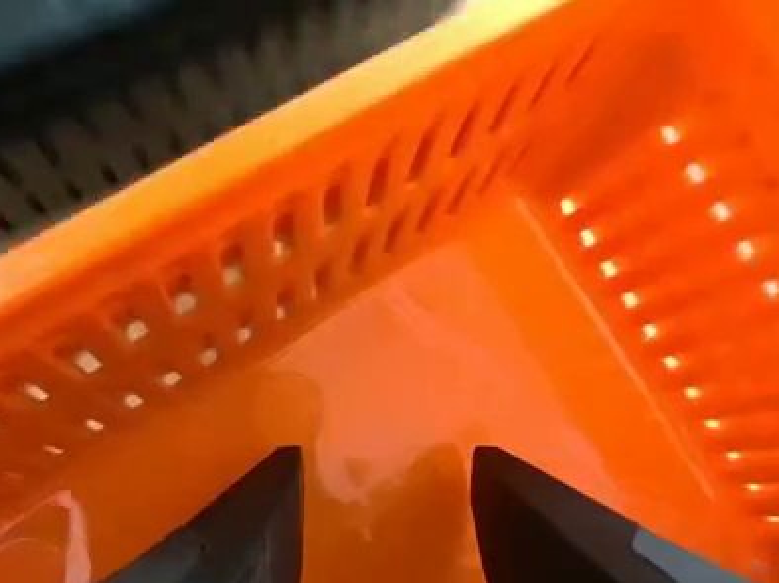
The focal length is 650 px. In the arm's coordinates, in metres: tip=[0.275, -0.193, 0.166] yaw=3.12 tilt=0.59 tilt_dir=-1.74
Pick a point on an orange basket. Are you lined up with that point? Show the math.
Orange basket: at (499, 259)
Where the gripper would land: (378, 475)
Gap right in the image ~ 0.026 m
Gap up in the image ~ 0.046 m
Image right, in the arm's axes = (cos(yaw), sin(yaw)) = (cos(3.12), sin(3.12)) = (-1.000, 0.022)
Image up, in the arm's axes = (-sin(yaw), cos(yaw)) = (-0.022, -1.000)
Move = gap right * image right + gap up * image up = 0.026 * (-1.000, 0.022) + 0.046 * (-0.022, -1.000) = (-0.027, -0.045) m
Goal = tip + move = (0.275, -0.193) + (-0.027, -0.045) = (0.248, -0.238) m
Distance to move = sqrt((-0.027)**2 + (-0.045)**2) = 0.052 m
Lined up (within 0.02 m)? 0.052 >= 0.02, so no
